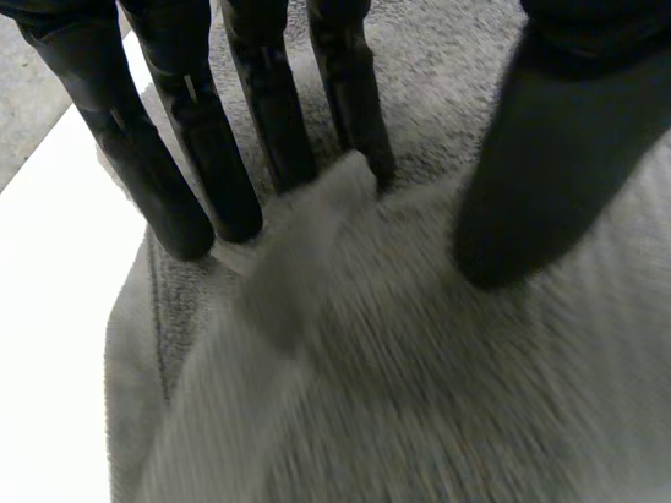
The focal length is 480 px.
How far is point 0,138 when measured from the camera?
45.5 cm

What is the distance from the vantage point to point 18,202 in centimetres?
40.5

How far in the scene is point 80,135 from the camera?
1.348 feet

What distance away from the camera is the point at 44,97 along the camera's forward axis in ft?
1.539

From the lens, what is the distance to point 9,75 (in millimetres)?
446

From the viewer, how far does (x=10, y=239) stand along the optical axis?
1.196ft
